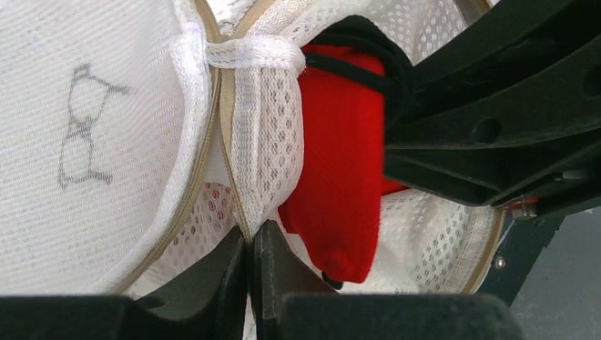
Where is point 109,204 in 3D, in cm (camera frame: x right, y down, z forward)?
(-8.6, 1.5, 17.1)

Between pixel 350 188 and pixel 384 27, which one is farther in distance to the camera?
pixel 384 27

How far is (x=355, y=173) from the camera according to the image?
12.8 cm

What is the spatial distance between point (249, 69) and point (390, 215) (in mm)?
122

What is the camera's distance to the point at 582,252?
1.613 feet

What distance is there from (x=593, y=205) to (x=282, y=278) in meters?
0.123

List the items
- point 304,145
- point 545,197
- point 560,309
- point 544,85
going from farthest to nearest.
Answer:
point 560,309, point 545,197, point 304,145, point 544,85

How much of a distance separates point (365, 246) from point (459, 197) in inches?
2.78

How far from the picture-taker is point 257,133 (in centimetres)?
12.6

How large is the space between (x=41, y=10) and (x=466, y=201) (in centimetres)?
21.3

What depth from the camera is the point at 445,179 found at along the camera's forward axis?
0.582 feet

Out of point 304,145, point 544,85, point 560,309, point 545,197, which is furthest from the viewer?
point 560,309

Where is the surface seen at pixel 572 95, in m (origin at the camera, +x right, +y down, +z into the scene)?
(0.070, -0.019, 0.107)

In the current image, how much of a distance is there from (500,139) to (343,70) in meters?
0.053

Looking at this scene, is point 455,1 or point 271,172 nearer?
point 271,172

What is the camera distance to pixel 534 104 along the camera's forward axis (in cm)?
11.6

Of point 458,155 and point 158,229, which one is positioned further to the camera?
point 458,155

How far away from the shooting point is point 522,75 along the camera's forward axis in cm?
13.1

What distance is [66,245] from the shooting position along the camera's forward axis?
18.2cm

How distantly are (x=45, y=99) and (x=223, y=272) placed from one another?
0.500ft

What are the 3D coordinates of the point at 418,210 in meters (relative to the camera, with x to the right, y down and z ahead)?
(0.062, 0.022, 0.215)

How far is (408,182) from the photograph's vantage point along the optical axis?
0.175m

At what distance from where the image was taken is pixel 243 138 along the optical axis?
126mm
